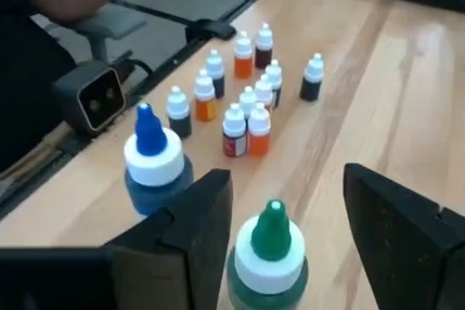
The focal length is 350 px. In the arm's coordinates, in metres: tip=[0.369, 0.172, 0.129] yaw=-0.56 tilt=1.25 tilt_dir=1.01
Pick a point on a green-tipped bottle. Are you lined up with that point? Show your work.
Green-tipped bottle: pixel (267, 259)
Going straight down, the gripper lands at: (284, 213)
Gap right in the image ≈ -0.006 m
Gap up in the image ≈ -0.007 m
Image right, in the arm's axes = (cos(yaw), sin(yaw)) = (cos(-0.56), sin(-0.56)) = (0.847, -0.531)
Image up, in the arm's axes = (-sin(yaw), cos(yaw)) = (0.531, 0.847)
Move = gap right × image right + gap up × image up = -0.006 × (0.847, -0.531) + (-0.007) × (0.531, 0.847) = (-0.009, -0.003) m
Target = tip + move = (0.369, 0.172) + (-0.009, -0.003) = (0.360, 0.169) m
Length of the move = √((-0.009)² + (-0.003)²) = 0.009 m
Lined up (within 0.02 m)? 0.009 < 0.02, so yes
